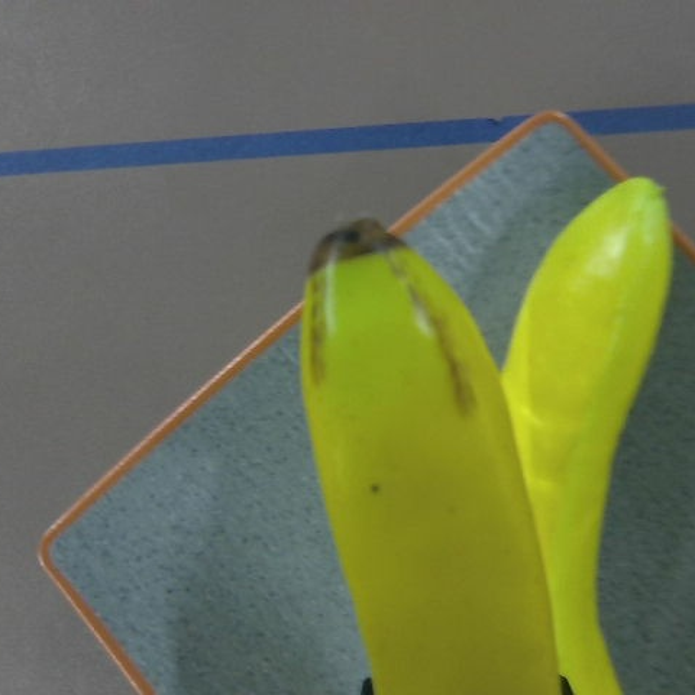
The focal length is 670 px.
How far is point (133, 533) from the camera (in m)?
0.21
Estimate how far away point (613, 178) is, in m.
0.20
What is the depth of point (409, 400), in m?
0.11
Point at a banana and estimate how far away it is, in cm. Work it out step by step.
Pixel: (410, 426)
Endpoints: (321, 489), (513, 444)
Span in pixels = sqrt((513 - 321)**2 + (489 - 444)**2) = 197 px
Actual span ~ 3.3 cm
Depth = focal length * actual span / span in pixels = 670 * 3.3 / 197 = 11.2 cm
